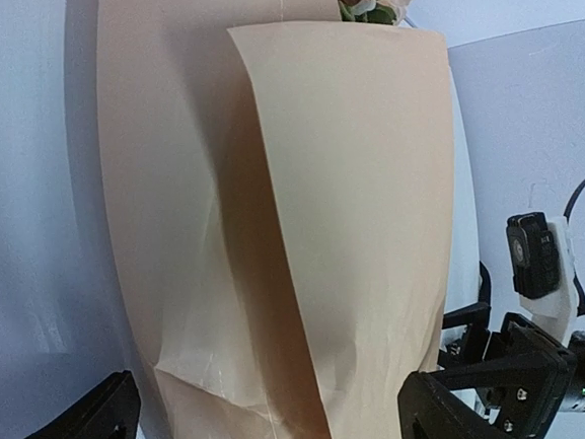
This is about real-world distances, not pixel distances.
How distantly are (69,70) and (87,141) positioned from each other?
25 mm

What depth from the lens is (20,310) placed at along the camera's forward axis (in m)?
0.074

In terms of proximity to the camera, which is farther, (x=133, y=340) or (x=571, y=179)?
(x=571, y=179)

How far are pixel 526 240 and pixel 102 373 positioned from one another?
231 mm

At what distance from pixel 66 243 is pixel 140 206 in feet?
0.094

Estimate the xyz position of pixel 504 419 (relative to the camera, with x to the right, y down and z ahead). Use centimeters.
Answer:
(12.3, 11.4, 15.0)

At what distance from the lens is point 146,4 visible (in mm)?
108

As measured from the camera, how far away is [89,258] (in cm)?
9.3

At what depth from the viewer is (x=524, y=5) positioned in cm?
39.3

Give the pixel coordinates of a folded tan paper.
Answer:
(343, 234)

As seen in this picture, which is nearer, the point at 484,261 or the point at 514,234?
the point at 514,234

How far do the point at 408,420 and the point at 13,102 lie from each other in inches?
6.05

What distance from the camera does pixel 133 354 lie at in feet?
0.330

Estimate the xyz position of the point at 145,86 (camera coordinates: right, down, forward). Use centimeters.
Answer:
(-5.2, -4.7, 10.9)

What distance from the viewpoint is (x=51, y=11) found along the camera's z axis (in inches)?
3.19

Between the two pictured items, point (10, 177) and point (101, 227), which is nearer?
point (10, 177)

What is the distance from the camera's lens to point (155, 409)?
0.335ft

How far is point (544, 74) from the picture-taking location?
478 mm
